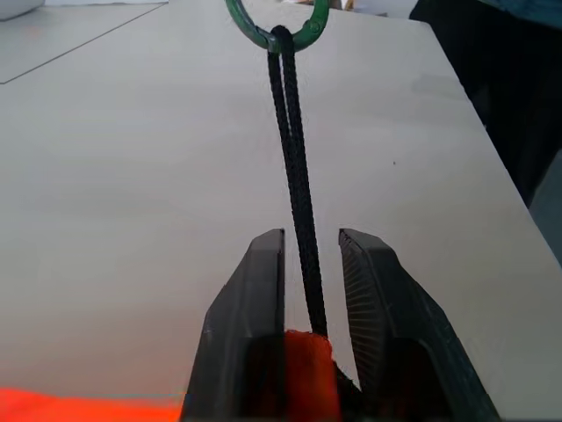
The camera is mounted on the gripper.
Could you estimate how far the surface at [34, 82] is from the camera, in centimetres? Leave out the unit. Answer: 29.2
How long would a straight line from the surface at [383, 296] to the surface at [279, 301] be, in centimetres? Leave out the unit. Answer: 2.0
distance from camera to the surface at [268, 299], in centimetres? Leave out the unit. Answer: 6.6
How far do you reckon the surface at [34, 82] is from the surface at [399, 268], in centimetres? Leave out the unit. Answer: 34.5
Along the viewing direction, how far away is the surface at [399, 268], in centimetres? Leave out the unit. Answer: 7.3
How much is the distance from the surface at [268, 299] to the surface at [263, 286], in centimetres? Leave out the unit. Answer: 0.4
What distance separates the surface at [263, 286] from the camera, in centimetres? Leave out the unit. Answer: 6.9
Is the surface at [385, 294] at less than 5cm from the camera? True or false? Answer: False
